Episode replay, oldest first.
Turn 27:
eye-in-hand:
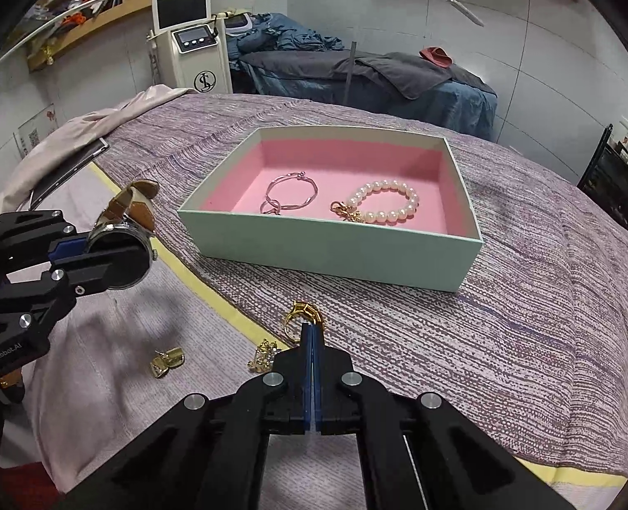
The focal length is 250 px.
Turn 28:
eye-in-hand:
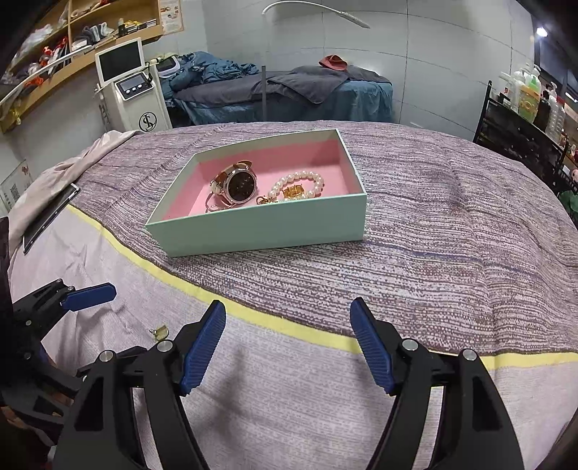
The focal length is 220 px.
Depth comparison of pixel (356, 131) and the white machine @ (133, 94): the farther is the white machine @ (133, 94).
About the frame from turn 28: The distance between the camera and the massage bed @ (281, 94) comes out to 723 mm.
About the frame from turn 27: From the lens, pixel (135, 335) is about 143 mm away.
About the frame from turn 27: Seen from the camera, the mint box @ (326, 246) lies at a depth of 150 mm.
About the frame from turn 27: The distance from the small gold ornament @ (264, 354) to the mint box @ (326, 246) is 73 mm.
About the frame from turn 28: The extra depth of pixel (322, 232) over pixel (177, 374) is 119 mm.
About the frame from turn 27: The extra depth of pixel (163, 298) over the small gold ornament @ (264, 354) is 33 mm.
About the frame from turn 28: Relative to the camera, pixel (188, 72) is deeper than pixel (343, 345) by 1124 mm.
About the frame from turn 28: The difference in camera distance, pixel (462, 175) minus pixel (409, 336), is 101 mm.
